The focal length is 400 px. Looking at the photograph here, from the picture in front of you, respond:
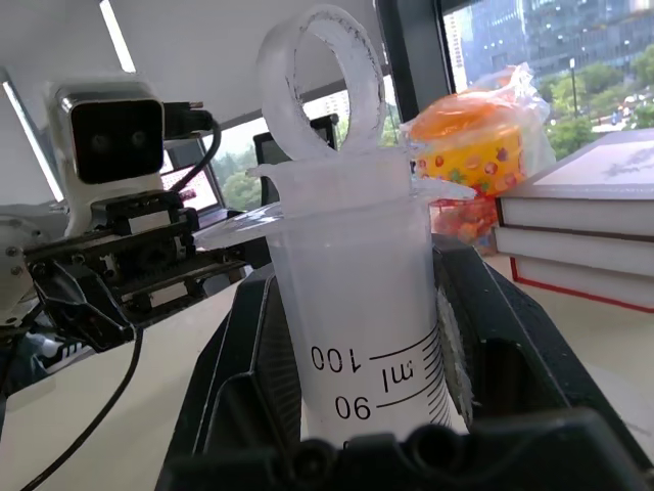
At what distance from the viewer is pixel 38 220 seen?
0.725ft

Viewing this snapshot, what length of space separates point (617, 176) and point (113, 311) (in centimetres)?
44.8

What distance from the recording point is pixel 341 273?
0.076m

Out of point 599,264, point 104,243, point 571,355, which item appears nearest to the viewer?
point 571,355

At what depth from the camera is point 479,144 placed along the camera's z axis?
485 millimetres

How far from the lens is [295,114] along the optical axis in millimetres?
80

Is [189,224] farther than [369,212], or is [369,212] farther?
[189,224]

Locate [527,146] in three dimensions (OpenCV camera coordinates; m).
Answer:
(0.252, -0.119, 0.499)

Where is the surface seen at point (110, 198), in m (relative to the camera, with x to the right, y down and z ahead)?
(-0.094, -0.020, 0.180)

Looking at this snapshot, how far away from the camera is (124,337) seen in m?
0.143

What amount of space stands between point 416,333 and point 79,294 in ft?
0.404

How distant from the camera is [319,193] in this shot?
7.6cm

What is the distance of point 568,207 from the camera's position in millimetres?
378

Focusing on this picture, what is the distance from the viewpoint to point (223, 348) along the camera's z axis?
0.229ft

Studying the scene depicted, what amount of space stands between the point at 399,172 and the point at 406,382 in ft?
0.138

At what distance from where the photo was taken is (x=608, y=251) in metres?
0.346

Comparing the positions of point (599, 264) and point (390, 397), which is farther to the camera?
point (599, 264)

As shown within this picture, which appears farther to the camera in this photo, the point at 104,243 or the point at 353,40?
the point at 104,243

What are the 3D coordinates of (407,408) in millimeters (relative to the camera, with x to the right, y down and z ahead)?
(18, 34, 84)

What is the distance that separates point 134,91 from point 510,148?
17.33 inches

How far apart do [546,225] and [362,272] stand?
1.257 ft

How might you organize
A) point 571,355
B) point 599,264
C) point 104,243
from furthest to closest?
point 599,264 → point 104,243 → point 571,355

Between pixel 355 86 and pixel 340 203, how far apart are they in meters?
0.026
